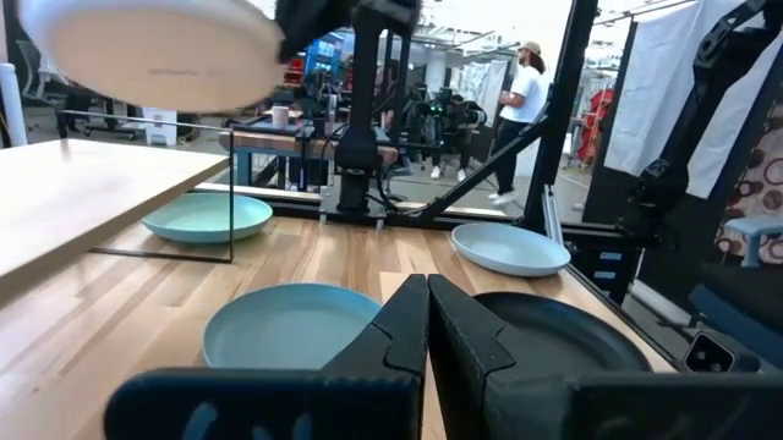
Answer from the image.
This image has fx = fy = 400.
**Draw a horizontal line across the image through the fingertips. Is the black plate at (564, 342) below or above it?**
below

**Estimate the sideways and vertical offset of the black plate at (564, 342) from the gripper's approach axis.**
17.9 centimetres right, then 22.1 centimetres down

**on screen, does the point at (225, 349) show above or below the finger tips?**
below

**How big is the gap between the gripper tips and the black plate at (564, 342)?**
39.5 centimetres

